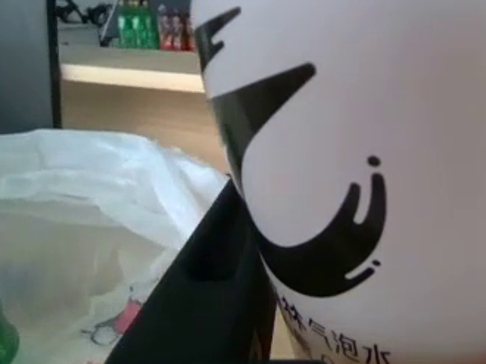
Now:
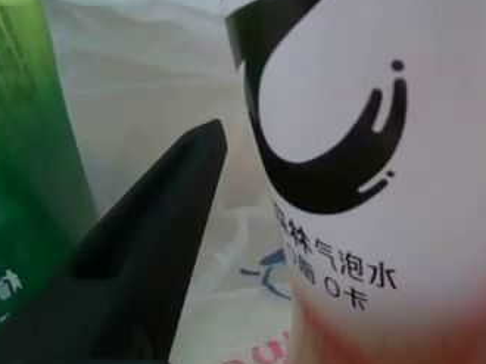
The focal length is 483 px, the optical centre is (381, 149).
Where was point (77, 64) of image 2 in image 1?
[28, 225]
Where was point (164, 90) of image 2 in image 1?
[72, 234]
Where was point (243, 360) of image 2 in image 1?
out of view
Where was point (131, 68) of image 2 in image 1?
[55, 225]
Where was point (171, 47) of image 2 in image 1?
[76, 215]
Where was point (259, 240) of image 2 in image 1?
[115, 312]
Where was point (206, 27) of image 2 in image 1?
[93, 206]
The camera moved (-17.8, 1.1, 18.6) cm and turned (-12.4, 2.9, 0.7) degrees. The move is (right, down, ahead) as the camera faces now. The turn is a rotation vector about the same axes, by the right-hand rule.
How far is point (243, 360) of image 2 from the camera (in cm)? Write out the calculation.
Match in image 1: out of view, so can't triangulate
Depth ≈ 15.5 cm
